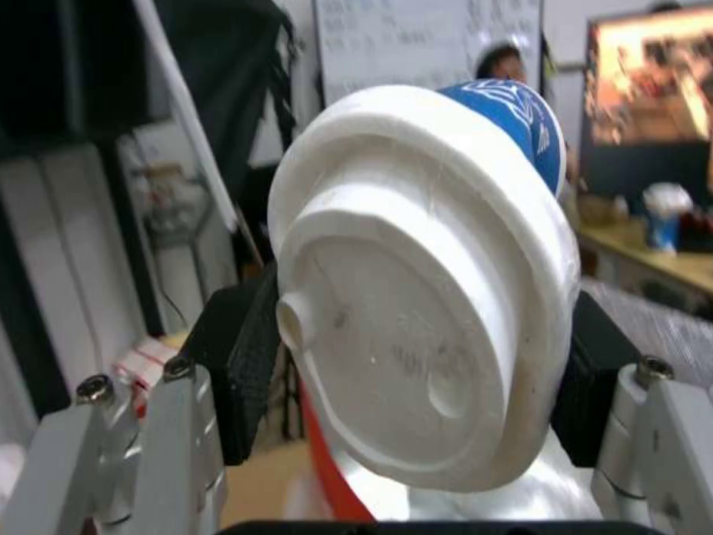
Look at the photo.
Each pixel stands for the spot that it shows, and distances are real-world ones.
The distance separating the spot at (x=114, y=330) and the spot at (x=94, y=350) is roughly 6.1 cm.
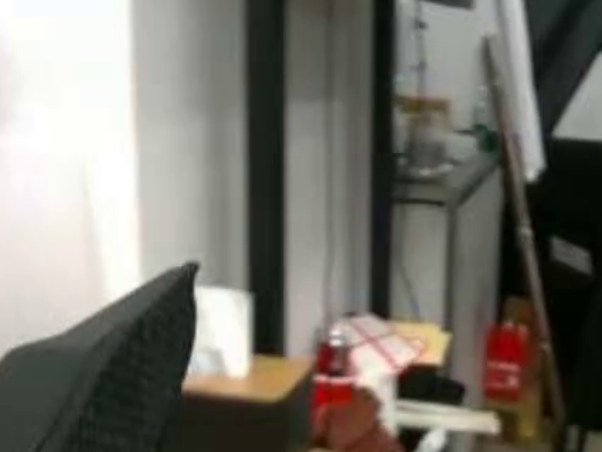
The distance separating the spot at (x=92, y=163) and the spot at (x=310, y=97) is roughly 35.5 cm.
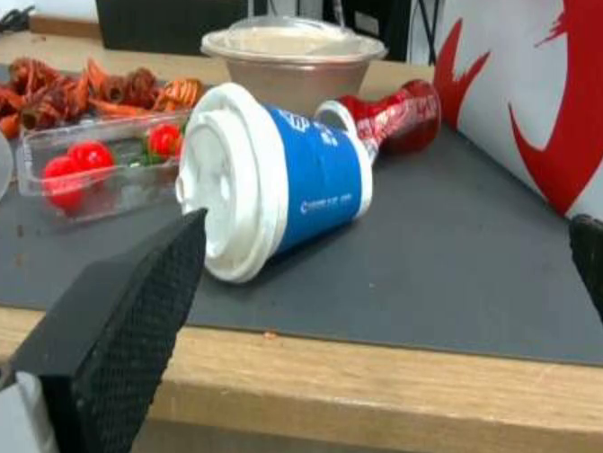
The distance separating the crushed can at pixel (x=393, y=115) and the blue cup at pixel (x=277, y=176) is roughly 19.6 cm.
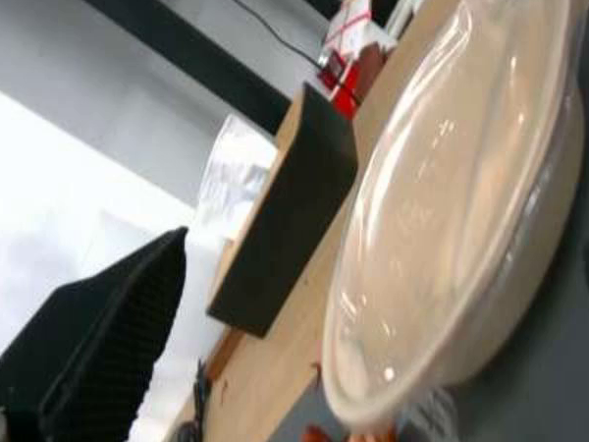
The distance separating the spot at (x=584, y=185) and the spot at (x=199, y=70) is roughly 58.0 cm.
